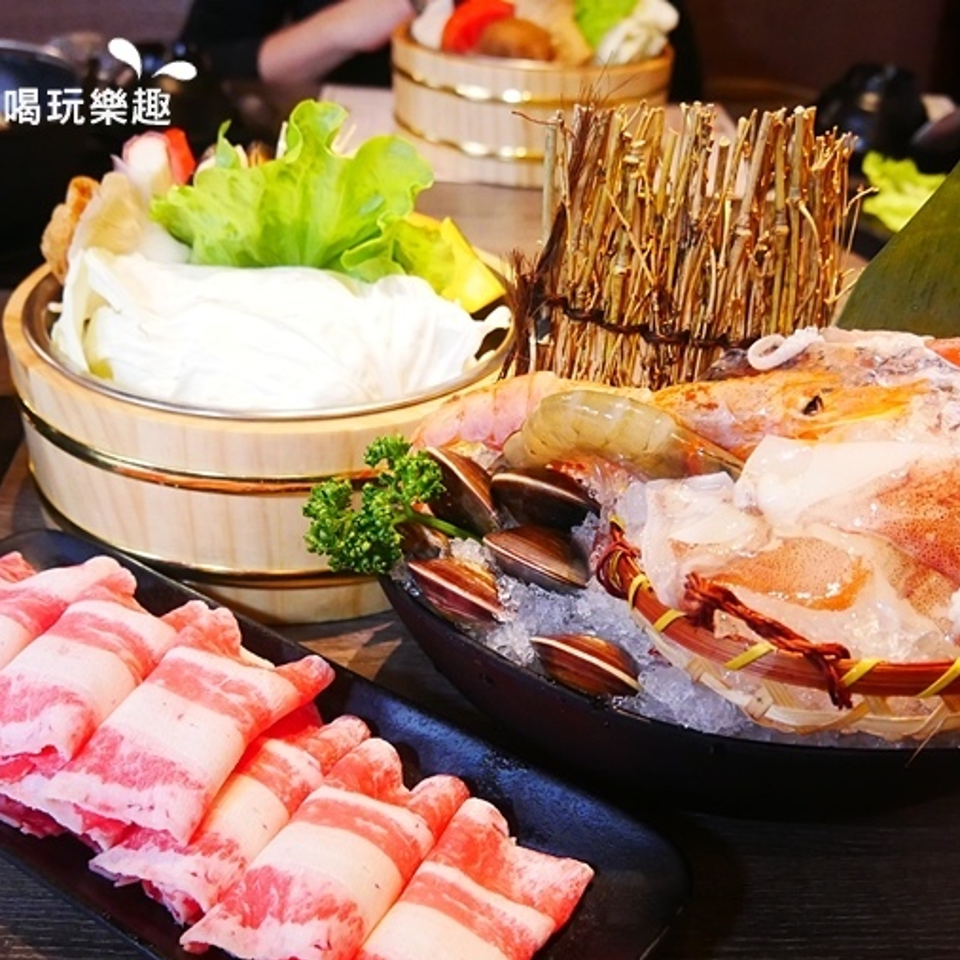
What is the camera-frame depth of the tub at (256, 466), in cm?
59.7
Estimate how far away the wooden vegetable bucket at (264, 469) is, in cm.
59.7
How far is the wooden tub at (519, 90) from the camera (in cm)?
107.2
